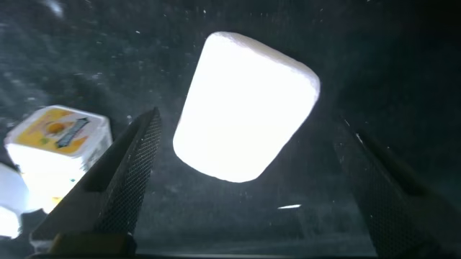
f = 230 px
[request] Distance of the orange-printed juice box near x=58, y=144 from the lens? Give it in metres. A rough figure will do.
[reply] About 0.14 metres.
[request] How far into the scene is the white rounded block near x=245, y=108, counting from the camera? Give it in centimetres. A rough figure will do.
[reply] Close to 12 centimetres.
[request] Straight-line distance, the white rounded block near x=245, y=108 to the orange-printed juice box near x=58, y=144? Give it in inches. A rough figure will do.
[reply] About 4 inches.
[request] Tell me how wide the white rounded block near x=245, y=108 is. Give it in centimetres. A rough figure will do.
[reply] That'd be about 6 centimetres.
